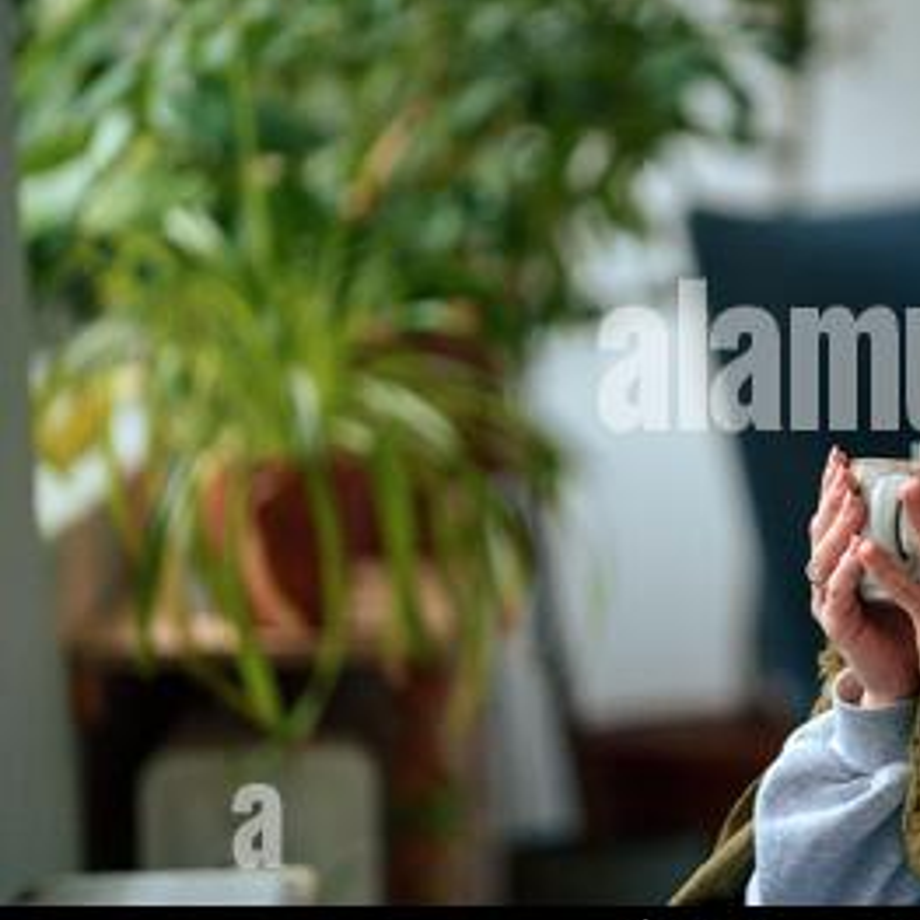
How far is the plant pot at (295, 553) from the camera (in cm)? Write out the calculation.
Edge pixels: (207, 534), (380, 536)
Real size ≈ 16.7 cm
Size in pixels = √((380 − 207)² + (536 − 534)²) = 173 px
Focal length ≈ 5470 px
Depth = focal length × real size ÷ size in pixels = 5470 × 16.7 ÷ 173 = 528.0 cm
